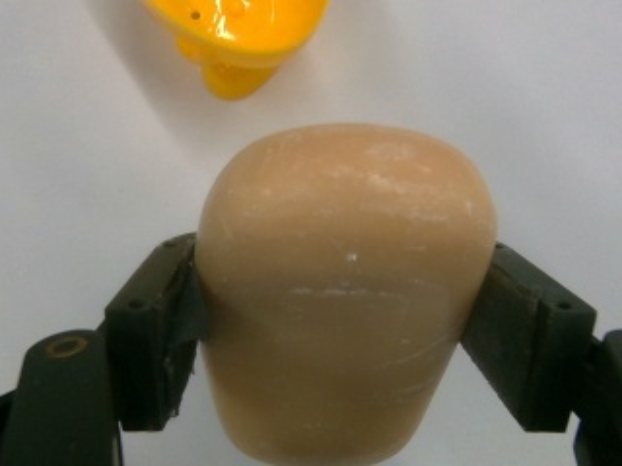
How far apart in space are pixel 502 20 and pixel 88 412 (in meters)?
0.238

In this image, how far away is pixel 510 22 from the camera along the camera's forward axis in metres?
0.212

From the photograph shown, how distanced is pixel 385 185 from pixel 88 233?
0.154m

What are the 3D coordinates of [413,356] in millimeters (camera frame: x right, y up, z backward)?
(20, -24, -83)

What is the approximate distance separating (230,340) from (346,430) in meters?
0.032

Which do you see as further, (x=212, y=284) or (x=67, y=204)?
(x=67, y=204)

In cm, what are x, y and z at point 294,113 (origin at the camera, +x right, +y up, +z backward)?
(-0.8, 5.5, -19.6)

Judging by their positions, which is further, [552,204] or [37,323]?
[552,204]

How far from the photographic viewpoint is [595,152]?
0.203 m

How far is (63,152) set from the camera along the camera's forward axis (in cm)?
18.5

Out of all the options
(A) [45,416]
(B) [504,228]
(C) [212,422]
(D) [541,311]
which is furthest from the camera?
(B) [504,228]

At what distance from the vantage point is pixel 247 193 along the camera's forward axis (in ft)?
0.246

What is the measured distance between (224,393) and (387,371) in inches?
1.41

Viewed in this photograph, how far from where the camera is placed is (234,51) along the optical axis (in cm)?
14.8

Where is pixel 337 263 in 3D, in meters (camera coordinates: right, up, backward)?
(0.004, -0.005, -0.074)

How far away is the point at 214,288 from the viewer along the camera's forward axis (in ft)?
0.262

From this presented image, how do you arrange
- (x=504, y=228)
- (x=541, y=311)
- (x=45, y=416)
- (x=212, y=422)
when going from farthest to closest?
1. (x=504, y=228)
2. (x=212, y=422)
3. (x=541, y=311)
4. (x=45, y=416)

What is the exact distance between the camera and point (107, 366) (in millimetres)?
61

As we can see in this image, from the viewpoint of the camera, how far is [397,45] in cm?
20.5

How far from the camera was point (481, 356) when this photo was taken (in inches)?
3.47

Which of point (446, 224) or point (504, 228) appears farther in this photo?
point (504, 228)

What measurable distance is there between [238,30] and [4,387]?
6.73 inches

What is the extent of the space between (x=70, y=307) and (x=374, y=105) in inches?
6.40
